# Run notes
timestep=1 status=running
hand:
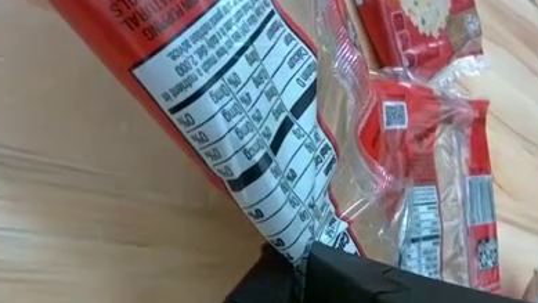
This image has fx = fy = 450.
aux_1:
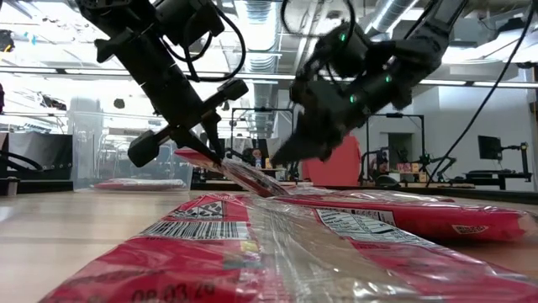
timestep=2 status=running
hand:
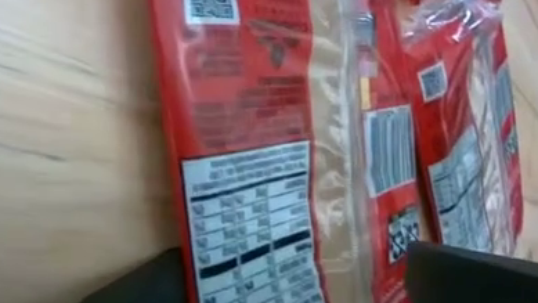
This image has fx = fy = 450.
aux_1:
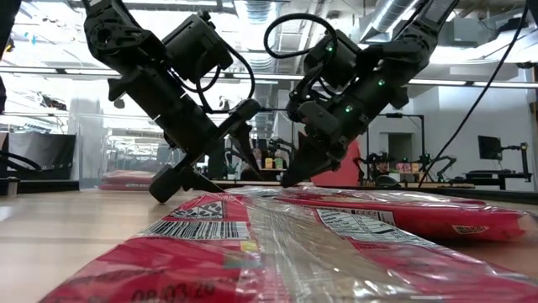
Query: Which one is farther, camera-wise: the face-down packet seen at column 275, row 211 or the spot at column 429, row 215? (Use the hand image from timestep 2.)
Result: the spot at column 429, row 215
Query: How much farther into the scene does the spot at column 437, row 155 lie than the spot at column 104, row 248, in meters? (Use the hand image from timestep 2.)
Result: 0.109 metres
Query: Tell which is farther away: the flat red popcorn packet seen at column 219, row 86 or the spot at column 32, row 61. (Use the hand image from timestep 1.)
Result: the spot at column 32, row 61
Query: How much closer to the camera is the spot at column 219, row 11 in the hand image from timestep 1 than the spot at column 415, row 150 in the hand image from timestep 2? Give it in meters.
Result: 0.090 metres
